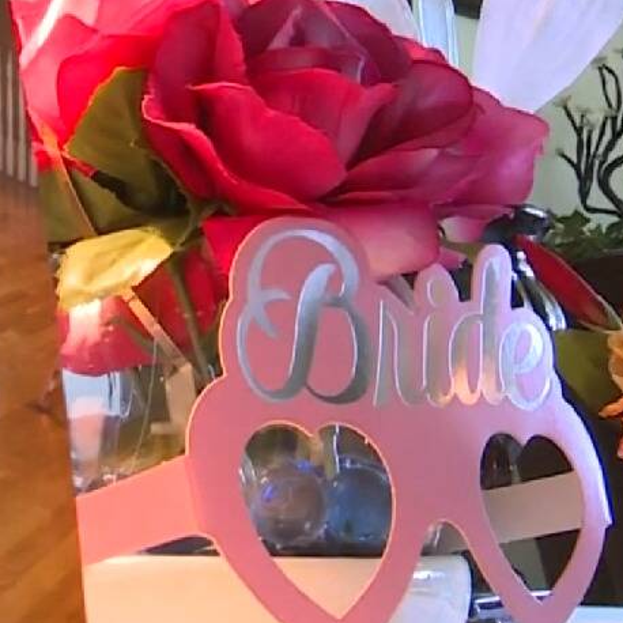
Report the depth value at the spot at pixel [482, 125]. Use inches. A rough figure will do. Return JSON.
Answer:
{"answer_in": 35}
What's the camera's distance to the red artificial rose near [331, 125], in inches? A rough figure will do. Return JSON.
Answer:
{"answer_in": 33}
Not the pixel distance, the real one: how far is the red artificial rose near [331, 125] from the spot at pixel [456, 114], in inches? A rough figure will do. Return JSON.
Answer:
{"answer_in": 2}
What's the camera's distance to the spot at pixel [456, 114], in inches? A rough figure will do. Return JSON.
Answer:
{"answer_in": 34}
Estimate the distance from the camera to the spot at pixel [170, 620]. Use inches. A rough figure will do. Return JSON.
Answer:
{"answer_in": 35}
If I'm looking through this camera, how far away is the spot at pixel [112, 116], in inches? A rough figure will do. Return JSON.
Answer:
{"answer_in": 34}
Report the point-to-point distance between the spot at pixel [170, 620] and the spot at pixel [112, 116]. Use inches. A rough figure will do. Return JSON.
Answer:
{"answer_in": 8}
